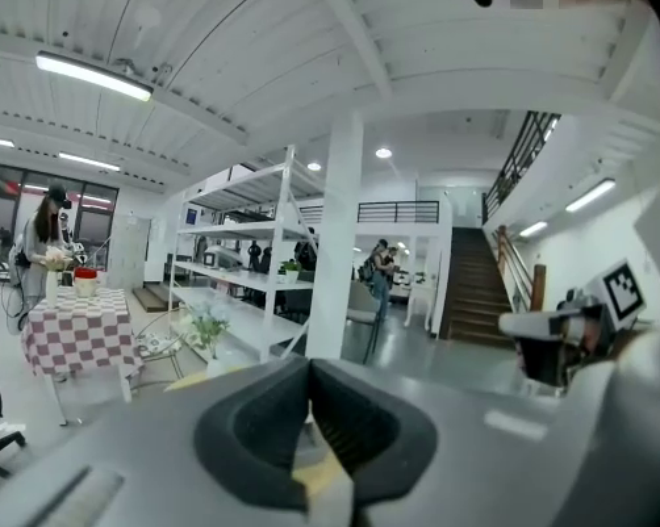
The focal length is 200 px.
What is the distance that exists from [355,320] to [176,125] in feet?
11.12

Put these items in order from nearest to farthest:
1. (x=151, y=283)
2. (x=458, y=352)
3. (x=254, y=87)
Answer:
(x=254, y=87)
(x=458, y=352)
(x=151, y=283)

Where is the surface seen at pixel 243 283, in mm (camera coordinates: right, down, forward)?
(-625, 147, 1356)

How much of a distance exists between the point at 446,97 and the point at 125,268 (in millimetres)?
6299

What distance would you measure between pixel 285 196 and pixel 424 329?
3247 mm

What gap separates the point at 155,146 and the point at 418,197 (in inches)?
306.98

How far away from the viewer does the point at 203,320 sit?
0.54m

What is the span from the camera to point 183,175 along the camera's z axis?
316.0 centimetres

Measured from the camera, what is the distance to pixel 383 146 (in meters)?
5.98

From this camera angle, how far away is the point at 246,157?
250.0cm

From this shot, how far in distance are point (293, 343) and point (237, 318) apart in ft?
1.99

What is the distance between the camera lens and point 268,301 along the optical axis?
4.000ft

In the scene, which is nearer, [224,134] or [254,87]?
[254,87]

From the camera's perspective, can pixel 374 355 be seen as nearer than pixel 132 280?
Yes

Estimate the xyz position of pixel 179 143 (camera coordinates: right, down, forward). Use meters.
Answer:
(-2.384, -1.962, 2.362)

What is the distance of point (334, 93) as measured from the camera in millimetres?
1625

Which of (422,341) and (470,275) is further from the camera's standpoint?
(470,275)

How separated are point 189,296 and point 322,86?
2725 mm

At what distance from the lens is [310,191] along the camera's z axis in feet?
5.71

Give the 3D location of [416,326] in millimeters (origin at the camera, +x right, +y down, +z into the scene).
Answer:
(1573, 1139, 3433)

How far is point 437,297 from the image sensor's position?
3.07 meters

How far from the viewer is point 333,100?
1.67 m

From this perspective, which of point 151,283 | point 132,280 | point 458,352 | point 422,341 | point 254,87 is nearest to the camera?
point 254,87
